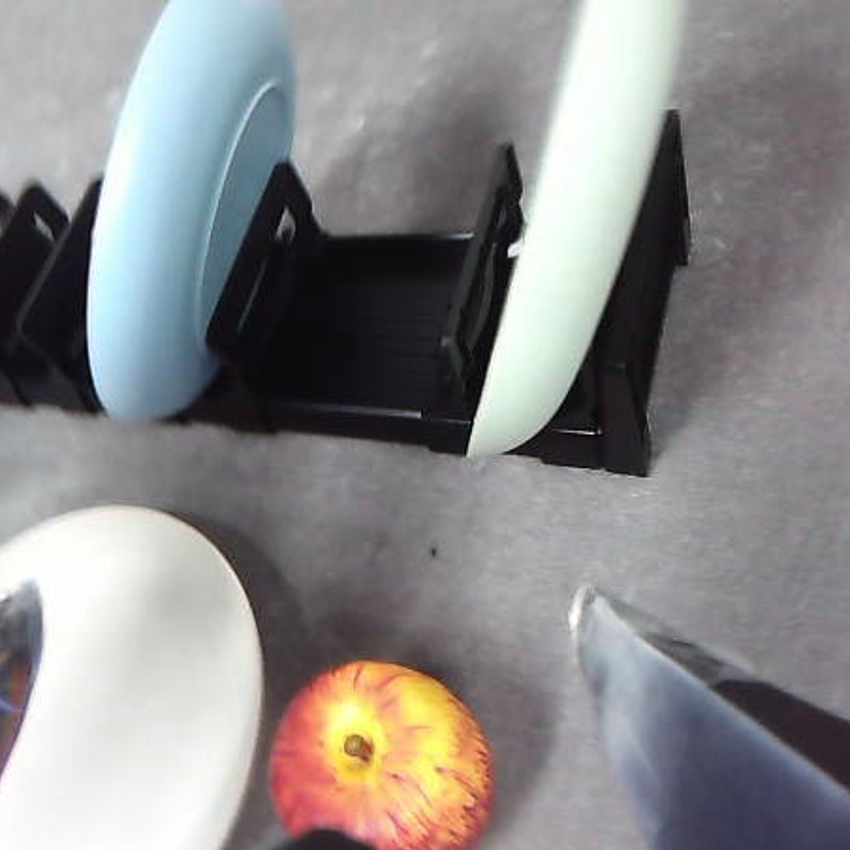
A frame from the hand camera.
Query: A vertical line starts at the photo's centre and slides sideways. To reach a side edge without ever crossing the blue plate @ column 188, row 198, which way should it slide, right or left?
Result: Right
Query: If the left and right halves of the photo were swapped, would the green plate @ column 578, row 226 end up in the left half?
Result: Yes
